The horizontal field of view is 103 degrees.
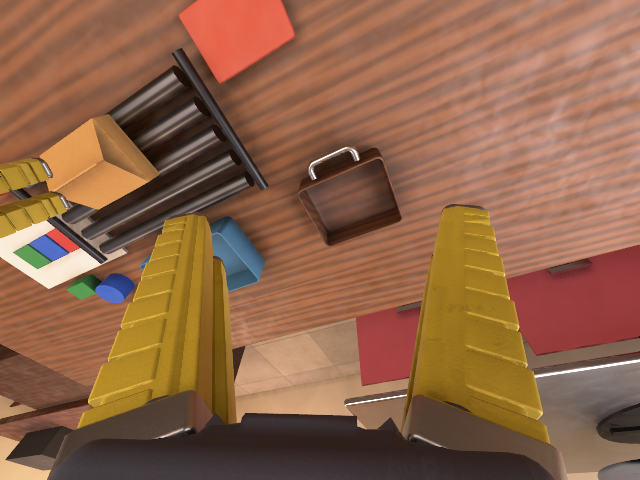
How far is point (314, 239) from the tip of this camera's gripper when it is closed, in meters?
0.36

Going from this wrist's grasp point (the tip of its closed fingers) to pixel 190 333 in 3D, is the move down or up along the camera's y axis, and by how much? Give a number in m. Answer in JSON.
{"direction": "down", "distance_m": 0.026}

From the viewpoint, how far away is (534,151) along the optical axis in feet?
1.29

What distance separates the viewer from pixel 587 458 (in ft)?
3.40

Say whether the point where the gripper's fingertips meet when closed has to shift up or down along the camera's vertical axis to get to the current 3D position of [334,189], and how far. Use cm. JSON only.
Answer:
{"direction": "up", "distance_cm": 8.8}

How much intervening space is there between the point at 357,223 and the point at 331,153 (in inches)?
5.90

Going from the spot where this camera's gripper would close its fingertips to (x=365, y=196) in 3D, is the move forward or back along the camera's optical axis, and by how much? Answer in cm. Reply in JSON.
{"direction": "forward", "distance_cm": 29.8}

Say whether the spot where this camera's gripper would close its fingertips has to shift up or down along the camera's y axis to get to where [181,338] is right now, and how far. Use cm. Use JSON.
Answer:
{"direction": "down", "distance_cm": 2.7}

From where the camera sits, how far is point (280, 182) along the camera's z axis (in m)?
0.44

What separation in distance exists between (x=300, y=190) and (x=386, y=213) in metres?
0.16

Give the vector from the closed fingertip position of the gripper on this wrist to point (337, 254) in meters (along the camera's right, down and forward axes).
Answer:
(0.035, 0.030, 0.381)

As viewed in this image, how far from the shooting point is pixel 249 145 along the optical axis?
15.96 inches

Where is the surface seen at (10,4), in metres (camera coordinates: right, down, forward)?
(-0.386, -0.294, 0.317)

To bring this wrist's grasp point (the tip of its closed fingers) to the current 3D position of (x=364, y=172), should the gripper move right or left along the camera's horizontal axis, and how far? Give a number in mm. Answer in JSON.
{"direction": "right", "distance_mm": 72}

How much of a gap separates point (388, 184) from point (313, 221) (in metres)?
0.14

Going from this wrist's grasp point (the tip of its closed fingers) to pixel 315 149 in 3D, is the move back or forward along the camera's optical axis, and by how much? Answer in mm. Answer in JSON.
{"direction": "forward", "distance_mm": 258}

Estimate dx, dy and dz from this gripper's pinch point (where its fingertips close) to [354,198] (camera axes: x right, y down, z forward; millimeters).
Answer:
(59, -74, 301)

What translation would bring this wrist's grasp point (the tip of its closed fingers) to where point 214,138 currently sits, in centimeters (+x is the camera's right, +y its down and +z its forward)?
(-15.7, -15.0, 22.8)

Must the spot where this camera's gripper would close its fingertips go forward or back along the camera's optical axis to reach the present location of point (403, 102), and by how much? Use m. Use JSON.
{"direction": "forward", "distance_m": 0.214}

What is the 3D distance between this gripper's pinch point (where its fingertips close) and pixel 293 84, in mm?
303
